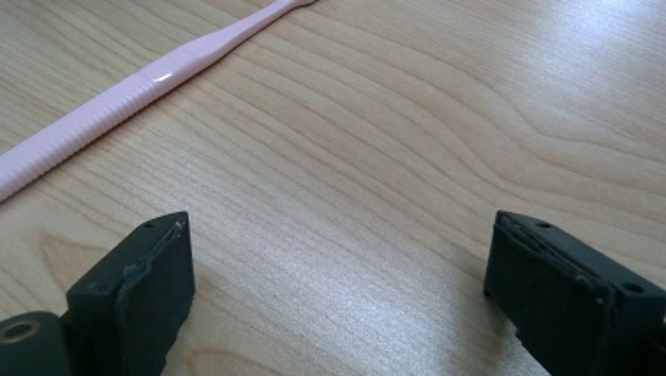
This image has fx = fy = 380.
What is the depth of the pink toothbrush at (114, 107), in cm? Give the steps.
Physical size ≈ 1.2 cm
Edges: (104, 90), (123, 120)
Size in the image = sqrt((123 - 104)^2 + (120 - 90)^2) = 36 px
Depth = focal length * physical size / size in the image = 380 * 1.2 / 36 = 12.7 cm
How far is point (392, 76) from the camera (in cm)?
14.3
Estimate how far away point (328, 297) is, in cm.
10.3
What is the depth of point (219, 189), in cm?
11.9
